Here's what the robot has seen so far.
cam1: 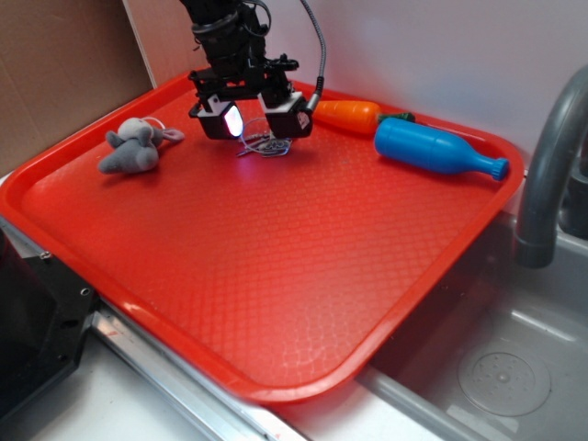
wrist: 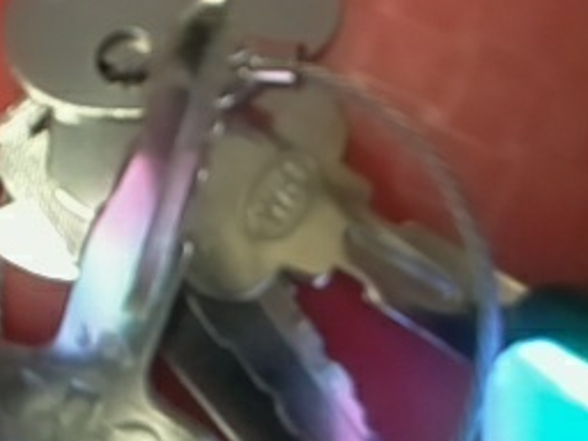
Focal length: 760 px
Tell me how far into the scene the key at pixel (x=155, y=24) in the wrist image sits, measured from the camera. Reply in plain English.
Looking through the camera, the key at pixel (x=155, y=24) in the wrist image is about 0.074m away.
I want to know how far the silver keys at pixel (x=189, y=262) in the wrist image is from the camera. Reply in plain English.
The range from the camera to the silver keys at pixel (x=189, y=262) in the wrist image is 0.074m.
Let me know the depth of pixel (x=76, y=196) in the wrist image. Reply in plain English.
Along the camera's viewing axis, pixel (x=76, y=196) in the wrist image is 0.075m out.
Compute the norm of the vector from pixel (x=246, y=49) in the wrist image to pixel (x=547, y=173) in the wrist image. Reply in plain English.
A straight line from pixel (x=246, y=49) in the wrist image to pixel (x=547, y=173) in the wrist image would be 0.032m long.
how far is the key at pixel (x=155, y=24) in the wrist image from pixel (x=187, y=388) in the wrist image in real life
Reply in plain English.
The distance from pixel (x=187, y=388) in the wrist image to the key at pixel (x=155, y=24) in the wrist image is 0.037m.
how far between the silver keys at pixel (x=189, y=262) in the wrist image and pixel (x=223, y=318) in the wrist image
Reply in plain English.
Measured in 3D, the distance from the silver keys at pixel (x=189, y=262) in the wrist image to pixel (x=223, y=318) in the wrist image is 0.006m.
